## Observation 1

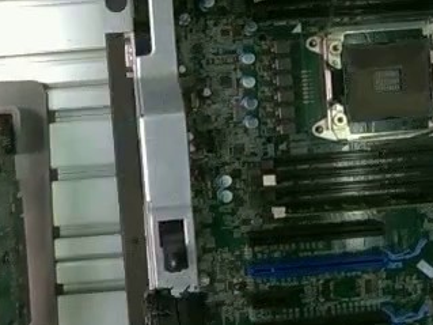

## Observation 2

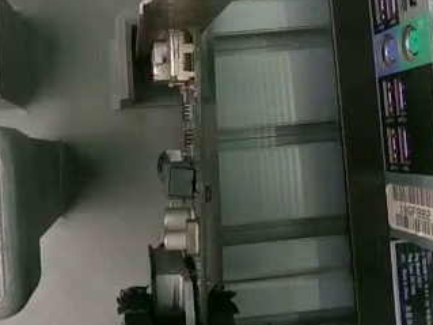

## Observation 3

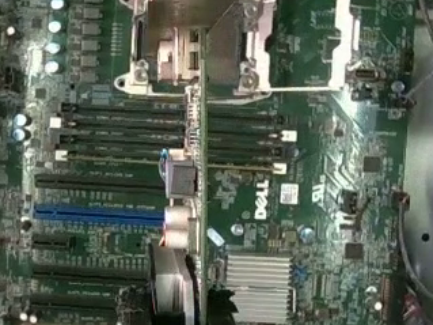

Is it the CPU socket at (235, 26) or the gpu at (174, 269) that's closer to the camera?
The gpu is nearer the lens.

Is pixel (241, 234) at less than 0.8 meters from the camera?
Yes

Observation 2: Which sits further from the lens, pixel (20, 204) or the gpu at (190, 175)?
The gpu at (190, 175) is the farther one.

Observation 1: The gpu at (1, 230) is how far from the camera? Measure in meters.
The camera is 0.290 meters from the gpu at (1, 230).

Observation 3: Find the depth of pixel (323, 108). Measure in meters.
Maybe 0.363 meters.

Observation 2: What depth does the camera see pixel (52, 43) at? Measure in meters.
It's about 0.208 meters away.

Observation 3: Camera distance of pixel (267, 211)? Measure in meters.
I'd estimate 0.362 meters.

